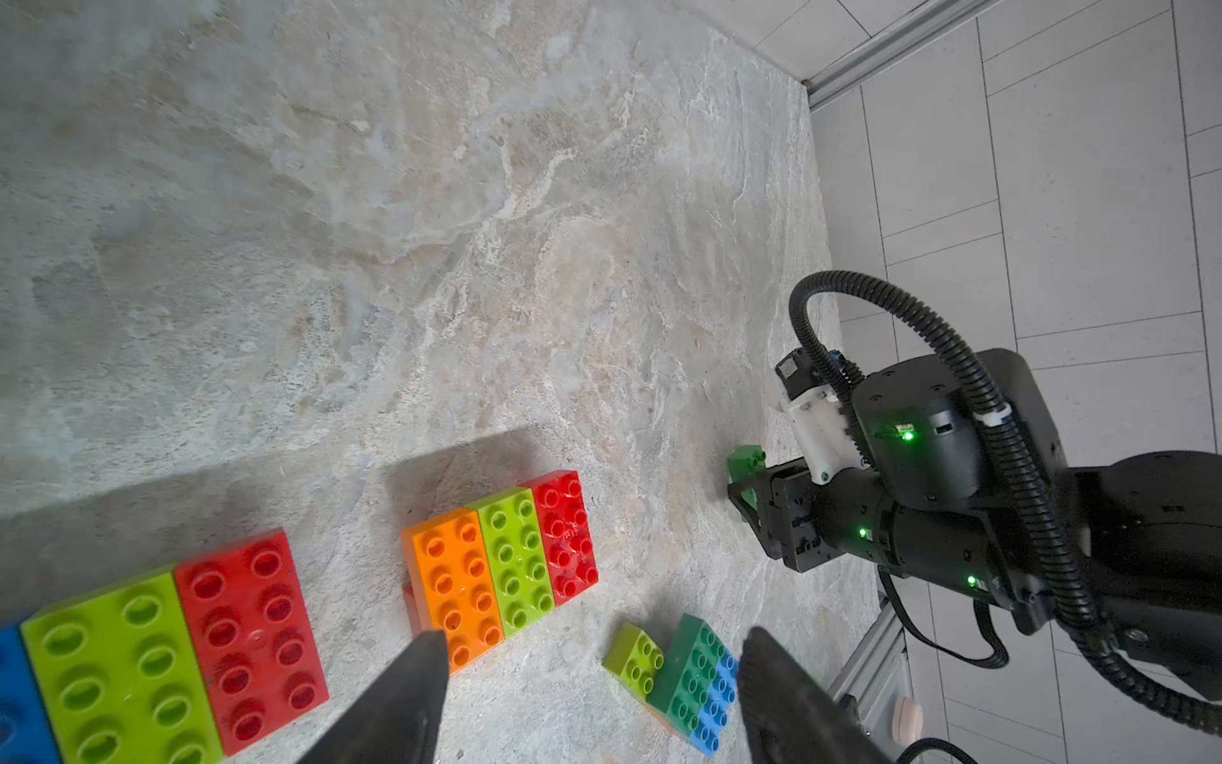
Suppose the frame gets spun around a half turn. Would the green brick @ x=506, y=510 then be to the right or left of the lego block @ x=239, y=587?
Answer: Left.
If the green brick @ x=506, y=510 were nudged slightly to the left from the camera's view, would the green brick @ x=506, y=510 and the lego block @ x=239, y=587 end up further apart or closer together?
Answer: Closer together.
